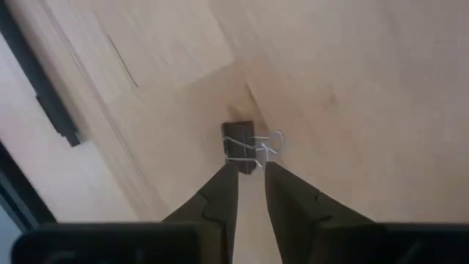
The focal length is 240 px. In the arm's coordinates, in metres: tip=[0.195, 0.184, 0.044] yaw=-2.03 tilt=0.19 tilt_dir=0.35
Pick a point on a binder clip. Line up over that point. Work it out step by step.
Binder clip: pixel (239, 147)
Where the gripper would land: (259, 143)
Error right in the picture ≈ -0.013 m
Error up in the picture ≈ -0.002 m
Picture right, in the arm's axes = (cos(yaw), sin(yaw)) = (cos(-2.03), sin(-2.03)) = (-0.443, -0.896)
Picture up, in the arm's axes = (-sin(yaw), cos(yaw)) = (0.896, -0.443)
Move = error right × picture right + error up × picture up = -0.013 × (-0.443, -0.896) + (-0.002) × (0.896, -0.443) = (0.004, 0.013) m
Goal = tip + move = (0.195, 0.184) + (0.004, 0.013) = (0.199, 0.197) m
Distance to move = √(0.004² + 0.013²) = 0.014 m
Lined up before moving (within 0.02 m)? 0.014 < 0.02, so yes
